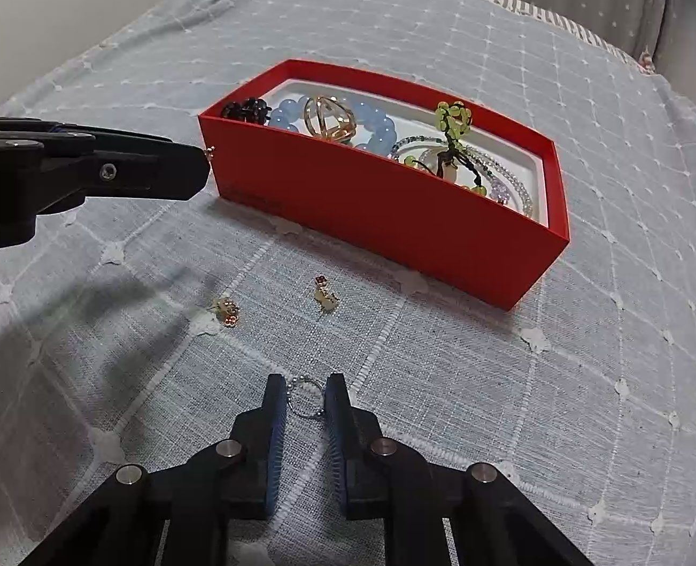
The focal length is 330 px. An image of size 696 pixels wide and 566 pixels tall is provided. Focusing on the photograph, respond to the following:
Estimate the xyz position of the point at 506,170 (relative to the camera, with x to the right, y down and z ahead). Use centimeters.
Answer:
(9.2, -6.5, 16.5)

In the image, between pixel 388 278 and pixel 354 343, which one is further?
pixel 388 278

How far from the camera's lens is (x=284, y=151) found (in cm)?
14.1

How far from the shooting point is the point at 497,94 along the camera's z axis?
1.194 ft

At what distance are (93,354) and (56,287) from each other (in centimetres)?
5.9

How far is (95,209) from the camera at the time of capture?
16.6 cm

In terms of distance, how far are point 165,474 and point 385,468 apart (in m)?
0.06

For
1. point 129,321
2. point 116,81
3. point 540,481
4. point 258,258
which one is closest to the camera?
point 540,481

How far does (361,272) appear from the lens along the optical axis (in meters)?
0.16

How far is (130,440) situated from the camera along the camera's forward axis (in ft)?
0.32

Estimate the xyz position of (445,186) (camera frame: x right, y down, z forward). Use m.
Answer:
(0.039, -0.038, 0.121)

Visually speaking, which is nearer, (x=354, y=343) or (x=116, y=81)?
(x=354, y=343)

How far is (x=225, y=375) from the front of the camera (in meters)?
0.12

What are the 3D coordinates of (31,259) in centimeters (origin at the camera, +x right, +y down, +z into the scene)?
(-20.5, -2.0, 13.9)

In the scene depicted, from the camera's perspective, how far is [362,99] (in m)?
0.18

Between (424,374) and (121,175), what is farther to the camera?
(424,374)

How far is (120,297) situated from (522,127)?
0.24m

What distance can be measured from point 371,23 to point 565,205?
648 millimetres

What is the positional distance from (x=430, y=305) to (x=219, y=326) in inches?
3.85

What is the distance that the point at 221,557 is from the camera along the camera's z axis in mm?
42

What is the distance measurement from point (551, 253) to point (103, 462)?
202 millimetres

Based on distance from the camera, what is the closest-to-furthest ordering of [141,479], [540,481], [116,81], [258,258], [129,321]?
[141,479] → [540,481] → [129,321] → [258,258] → [116,81]

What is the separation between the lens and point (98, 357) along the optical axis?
4.47 inches
